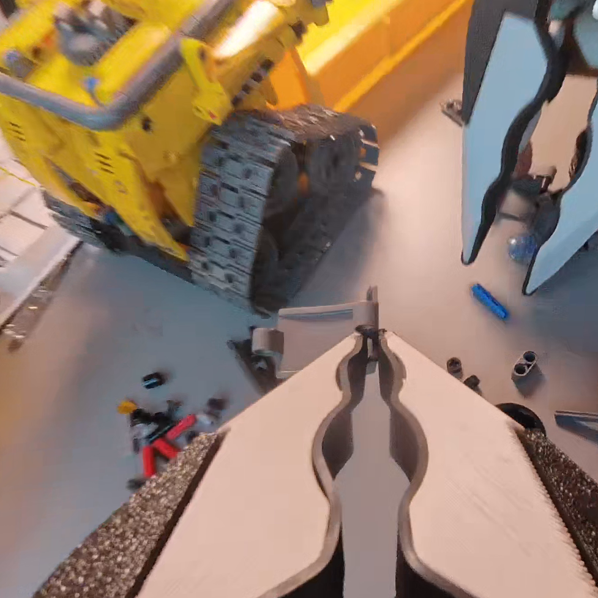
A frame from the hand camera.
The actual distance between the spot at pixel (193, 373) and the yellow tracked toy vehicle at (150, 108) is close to 12.7 cm.
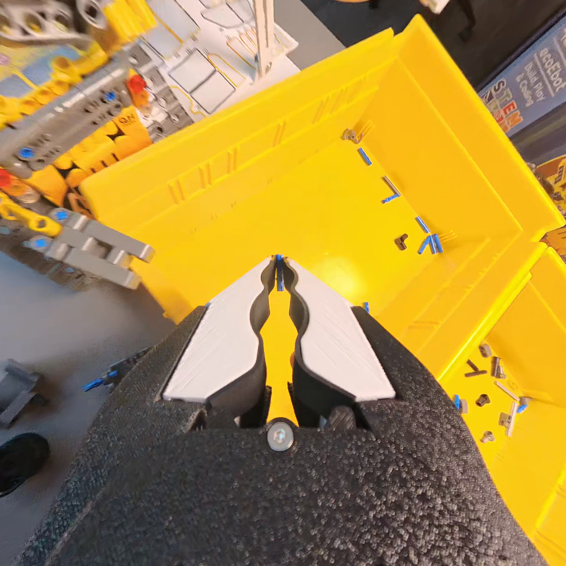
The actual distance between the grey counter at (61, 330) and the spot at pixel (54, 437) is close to 7.9 cm.
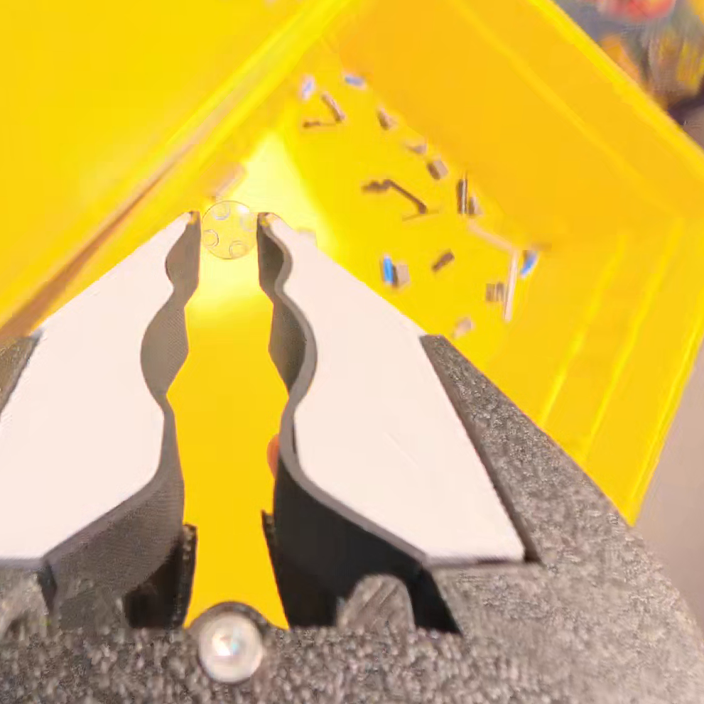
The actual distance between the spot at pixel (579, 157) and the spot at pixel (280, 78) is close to 18.6 cm.
